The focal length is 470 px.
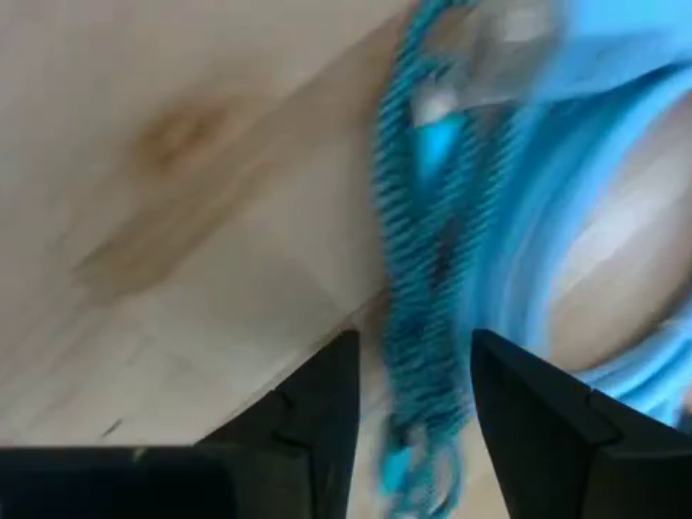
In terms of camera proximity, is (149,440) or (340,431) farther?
(149,440)

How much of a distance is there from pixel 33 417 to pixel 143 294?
3.2 cm

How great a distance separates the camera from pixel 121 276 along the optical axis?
8.5cm

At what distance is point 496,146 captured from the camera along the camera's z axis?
0.308ft

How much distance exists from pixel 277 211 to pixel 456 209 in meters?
0.037

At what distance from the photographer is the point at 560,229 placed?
10.9 cm

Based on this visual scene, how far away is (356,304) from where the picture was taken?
0.107 metres

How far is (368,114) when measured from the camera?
8.7 centimetres

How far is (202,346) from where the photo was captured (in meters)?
0.097

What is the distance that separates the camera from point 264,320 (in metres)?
0.100

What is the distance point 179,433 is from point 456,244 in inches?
2.91

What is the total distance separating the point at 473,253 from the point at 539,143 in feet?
0.090

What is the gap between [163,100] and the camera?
2.98 inches

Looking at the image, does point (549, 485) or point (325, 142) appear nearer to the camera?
point (549, 485)

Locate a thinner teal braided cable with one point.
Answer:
(413, 290)

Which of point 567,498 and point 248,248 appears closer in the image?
point 567,498

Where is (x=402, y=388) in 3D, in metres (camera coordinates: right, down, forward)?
(0.014, 0.032, 0.115)

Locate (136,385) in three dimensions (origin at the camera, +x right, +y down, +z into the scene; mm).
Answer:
(-42, 25, 96)
